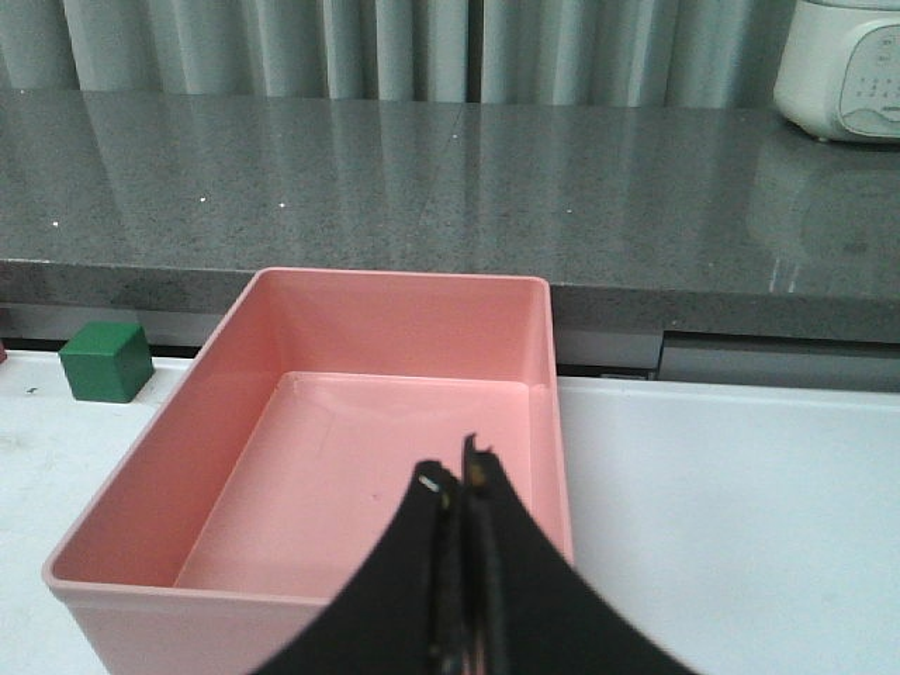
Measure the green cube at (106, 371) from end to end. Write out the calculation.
Actual size ≈ 6.7 cm
Endpoints: (106, 322), (106, 401)
Size in pixels = 401 - 322 = 79 px
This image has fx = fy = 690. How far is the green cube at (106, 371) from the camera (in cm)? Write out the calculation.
Distance = focal length · actual size / size in pixels = 690 · 6.7 / 79 = 58.5 cm
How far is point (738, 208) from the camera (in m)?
0.728
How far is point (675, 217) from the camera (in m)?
0.708
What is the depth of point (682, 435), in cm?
55.5
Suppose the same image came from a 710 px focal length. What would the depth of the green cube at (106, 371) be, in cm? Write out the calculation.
Distance = focal length · actual size / size in pixels = 710 · 6.7 / 79 = 60.2 cm
